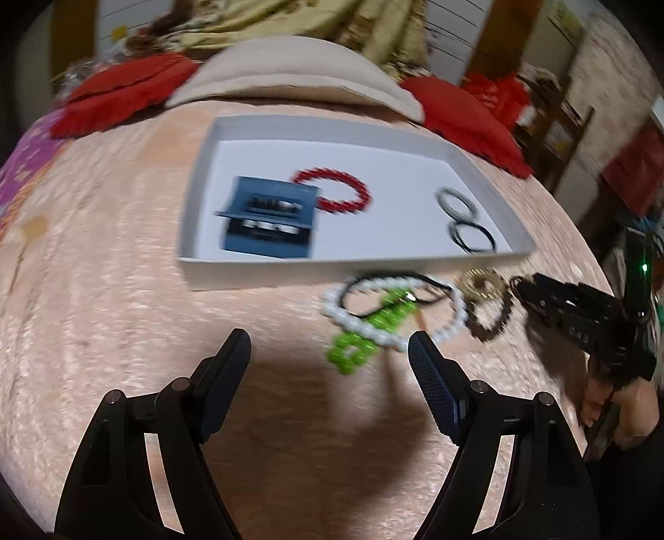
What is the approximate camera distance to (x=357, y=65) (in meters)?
0.325

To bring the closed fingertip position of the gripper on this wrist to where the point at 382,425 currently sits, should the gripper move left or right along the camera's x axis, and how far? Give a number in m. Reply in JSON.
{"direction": "right", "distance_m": 0.030}

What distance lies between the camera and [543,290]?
7.20 inches

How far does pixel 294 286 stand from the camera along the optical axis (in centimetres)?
16.3

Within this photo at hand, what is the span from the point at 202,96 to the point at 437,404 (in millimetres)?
448

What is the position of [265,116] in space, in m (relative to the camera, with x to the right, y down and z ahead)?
(-0.072, -0.177, 0.248)

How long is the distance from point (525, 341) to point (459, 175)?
25.3 centimetres

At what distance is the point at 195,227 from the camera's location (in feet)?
0.545

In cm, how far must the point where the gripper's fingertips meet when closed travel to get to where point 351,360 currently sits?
2.2

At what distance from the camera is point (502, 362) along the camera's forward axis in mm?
161

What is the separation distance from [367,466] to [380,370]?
0.193 ft

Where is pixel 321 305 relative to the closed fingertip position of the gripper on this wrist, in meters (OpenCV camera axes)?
(-0.004, -0.014, 0.028)

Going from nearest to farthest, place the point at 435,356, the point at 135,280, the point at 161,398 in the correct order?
1. the point at 161,398
2. the point at 435,356
3. the point at 135,280

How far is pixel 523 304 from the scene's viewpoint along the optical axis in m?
0.204

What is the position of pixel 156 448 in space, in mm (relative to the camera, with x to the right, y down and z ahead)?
(-91, 93, 87)

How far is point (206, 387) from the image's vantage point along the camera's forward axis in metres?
0.070

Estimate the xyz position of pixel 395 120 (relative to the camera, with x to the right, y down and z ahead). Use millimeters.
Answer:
(119, -269, 387)

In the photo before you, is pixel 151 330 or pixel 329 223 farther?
pixel 329 223

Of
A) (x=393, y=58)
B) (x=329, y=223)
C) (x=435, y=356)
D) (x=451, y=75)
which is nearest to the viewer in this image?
(x=435, y=356)

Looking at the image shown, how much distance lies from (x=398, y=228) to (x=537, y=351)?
182 mm

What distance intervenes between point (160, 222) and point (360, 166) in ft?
0.691

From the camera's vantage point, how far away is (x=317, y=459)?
0.106 metres

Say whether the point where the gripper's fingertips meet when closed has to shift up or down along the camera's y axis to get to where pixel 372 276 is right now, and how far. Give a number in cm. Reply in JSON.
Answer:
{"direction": "up", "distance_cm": 3.1}

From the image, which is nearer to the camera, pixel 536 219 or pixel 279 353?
pixel 279 353

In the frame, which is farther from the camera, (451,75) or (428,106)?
(451,75)

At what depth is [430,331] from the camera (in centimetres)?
16.7

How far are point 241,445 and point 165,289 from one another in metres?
0.106
